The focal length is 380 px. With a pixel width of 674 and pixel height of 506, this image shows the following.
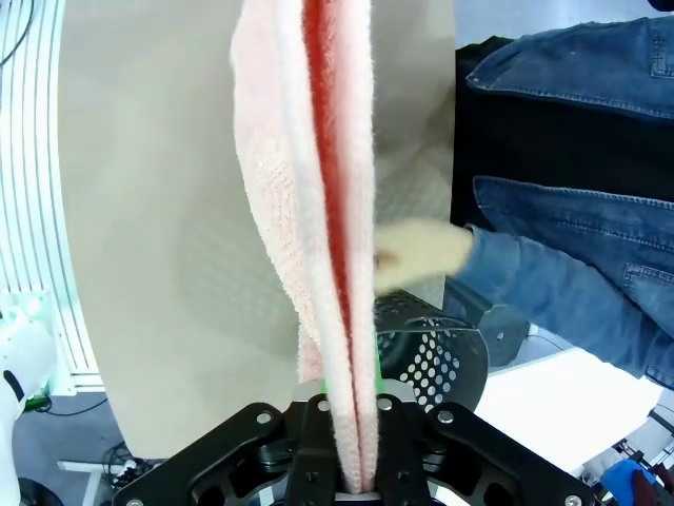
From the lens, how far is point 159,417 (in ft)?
1.888

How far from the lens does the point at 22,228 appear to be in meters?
0.545

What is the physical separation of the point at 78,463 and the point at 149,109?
2.073 m

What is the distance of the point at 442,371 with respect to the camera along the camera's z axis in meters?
0.558

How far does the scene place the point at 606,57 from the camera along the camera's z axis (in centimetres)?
30.4

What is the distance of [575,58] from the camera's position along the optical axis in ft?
1.120

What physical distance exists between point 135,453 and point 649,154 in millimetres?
891

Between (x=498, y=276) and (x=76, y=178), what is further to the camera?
(x=76, y=178)

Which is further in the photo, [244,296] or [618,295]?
[244,296]

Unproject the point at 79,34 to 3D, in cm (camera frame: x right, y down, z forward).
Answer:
(-36.2, -31.6, 37.7)

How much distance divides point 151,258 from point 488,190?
1.638 feet

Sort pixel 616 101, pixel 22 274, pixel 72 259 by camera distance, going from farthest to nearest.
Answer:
pixel 22 274
pixel 72 259
pixel 616 101

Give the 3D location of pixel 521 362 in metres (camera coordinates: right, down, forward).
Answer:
(0.426, 0.237, 0.795)

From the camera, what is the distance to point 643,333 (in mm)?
345

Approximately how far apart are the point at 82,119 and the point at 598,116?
0.643 m

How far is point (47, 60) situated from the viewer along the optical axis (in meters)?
0.473

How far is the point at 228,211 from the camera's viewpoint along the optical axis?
51.3 centimetres

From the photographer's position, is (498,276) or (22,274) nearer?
(498,276)

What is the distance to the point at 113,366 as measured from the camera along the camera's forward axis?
52.7 cm

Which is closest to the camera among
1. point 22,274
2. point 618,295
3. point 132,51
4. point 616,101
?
point 616,101

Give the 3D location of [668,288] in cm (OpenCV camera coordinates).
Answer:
(34.1, 2.9, 28.7)

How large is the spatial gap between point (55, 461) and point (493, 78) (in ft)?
8.224

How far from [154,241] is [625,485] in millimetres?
2520
